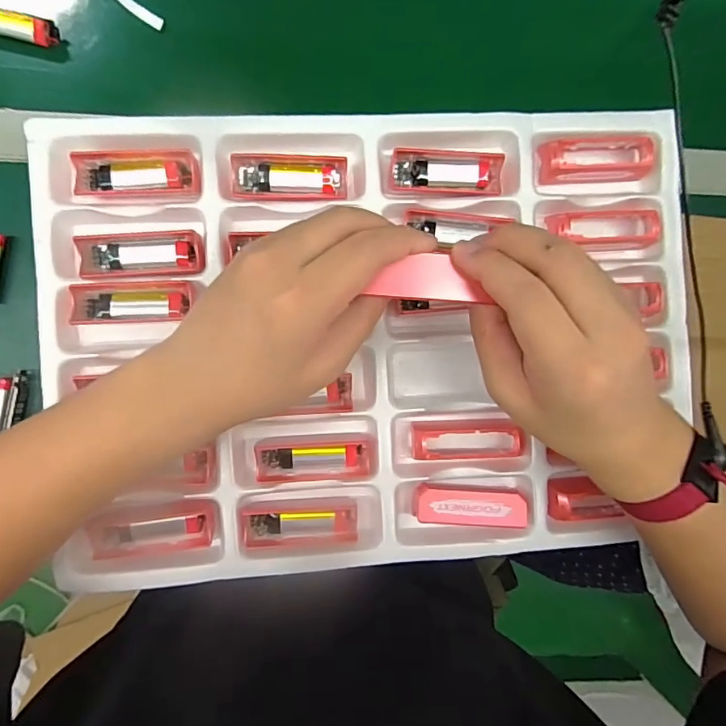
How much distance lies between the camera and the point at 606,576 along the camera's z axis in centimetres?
78.3

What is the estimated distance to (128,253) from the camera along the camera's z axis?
1.096 feet

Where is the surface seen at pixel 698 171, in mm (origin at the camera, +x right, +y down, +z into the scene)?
(393, -224, 576)

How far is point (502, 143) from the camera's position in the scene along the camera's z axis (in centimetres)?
35.6

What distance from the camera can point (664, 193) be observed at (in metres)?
0.36

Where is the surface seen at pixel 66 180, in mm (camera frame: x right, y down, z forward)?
(-199, -123, 331)

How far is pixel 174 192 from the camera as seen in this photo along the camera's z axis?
0.34 metres

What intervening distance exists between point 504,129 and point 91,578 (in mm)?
423

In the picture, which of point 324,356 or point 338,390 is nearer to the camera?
point 324,356

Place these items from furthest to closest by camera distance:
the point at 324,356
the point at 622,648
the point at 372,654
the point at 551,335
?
the point at 622,648, the point at 372,654, the point at 324,356, the point at 551,335

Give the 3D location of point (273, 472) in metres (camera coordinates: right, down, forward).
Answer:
(-0.063, 0.078, 0.348)

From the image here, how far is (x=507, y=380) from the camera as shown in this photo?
0.26 metres

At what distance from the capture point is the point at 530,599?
1.40 metres

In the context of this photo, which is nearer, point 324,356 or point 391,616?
point 324,356

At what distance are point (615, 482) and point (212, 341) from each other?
0.759ft

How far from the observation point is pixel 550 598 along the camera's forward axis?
1367 millimetres

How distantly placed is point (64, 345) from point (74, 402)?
98mm

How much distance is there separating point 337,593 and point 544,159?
1.187 feet

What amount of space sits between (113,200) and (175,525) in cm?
22.7

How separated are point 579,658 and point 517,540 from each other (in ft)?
4.01

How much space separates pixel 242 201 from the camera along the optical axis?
0.34 meters

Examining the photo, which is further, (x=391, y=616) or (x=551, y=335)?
(x=391, y=616)

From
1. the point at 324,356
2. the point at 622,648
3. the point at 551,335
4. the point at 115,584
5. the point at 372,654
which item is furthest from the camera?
the point at 622,648
